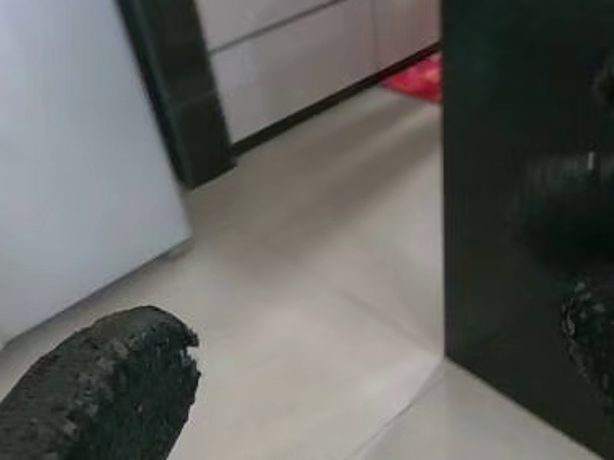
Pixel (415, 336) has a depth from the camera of 102.1 cm.
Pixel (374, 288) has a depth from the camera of 112.2 cm.
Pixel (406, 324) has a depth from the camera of 104.3 cm.
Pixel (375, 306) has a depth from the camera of 108.5 cm.
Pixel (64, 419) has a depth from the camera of 6.8 cm.
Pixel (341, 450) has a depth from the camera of 88.3 cm.
